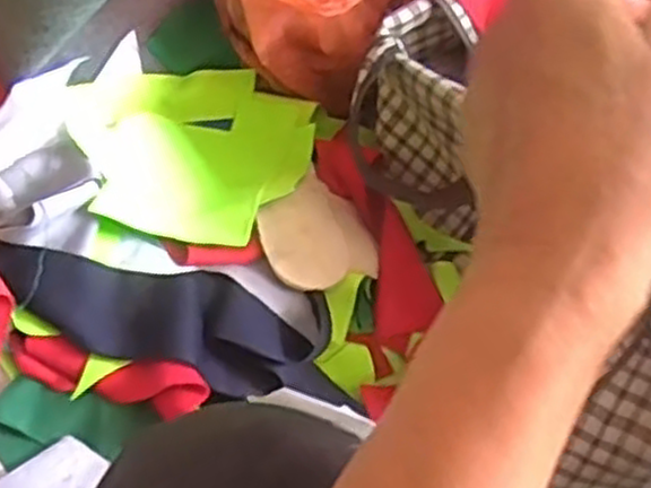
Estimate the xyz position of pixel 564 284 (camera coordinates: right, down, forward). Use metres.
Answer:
(0.053, 0.009, 0.193)

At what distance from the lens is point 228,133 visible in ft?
2.369

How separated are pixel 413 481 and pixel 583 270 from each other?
2.38 inches

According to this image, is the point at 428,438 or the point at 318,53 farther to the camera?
the point at 318,53

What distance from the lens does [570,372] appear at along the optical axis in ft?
0.632

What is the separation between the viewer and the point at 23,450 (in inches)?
21.86

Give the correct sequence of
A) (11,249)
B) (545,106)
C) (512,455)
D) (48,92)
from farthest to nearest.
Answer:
(48,92)
(11,249)
(545,106)
(512,455)

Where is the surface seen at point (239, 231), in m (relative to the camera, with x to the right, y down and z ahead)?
(-0.063, -0.010, 0.624)

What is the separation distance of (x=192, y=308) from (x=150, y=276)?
3.7 cm

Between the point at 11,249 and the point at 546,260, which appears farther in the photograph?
the point at 11,249

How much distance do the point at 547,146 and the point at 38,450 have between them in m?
0.451

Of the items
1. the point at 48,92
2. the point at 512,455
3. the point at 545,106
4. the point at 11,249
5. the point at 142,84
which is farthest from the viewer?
the point at 142,84

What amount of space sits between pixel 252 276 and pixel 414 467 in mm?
444

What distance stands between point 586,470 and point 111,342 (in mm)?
342

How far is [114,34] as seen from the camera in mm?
680

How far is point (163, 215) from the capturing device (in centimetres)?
60.5

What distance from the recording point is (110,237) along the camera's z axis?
593 millimetres

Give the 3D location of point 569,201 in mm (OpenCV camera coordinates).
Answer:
(56, -10, 198)

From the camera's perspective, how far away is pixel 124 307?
578 millimetres

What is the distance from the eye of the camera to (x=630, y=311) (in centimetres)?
19.6

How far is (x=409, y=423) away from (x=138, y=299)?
1.350ft

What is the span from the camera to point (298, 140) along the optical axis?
2.358 feet

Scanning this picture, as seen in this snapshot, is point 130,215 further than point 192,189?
No
